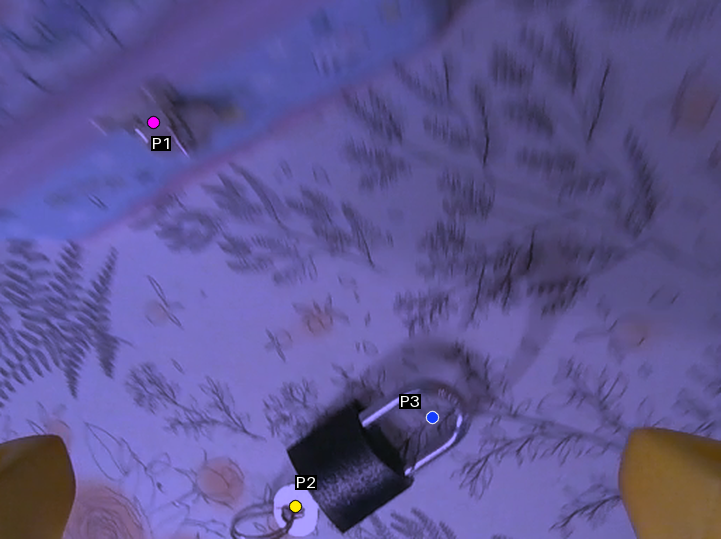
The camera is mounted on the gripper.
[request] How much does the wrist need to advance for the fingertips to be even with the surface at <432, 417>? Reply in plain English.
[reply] About 6.7 centimeters along the axis.
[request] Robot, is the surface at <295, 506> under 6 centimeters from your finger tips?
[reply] No.
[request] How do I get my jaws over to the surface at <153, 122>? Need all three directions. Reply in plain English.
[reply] Head 5.1 centimeters left, 4.1 centimeters up and 8.0 centimeters forward.
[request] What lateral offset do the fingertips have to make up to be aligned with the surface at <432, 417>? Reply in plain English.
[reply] About 2.9 centimeters right, I think.
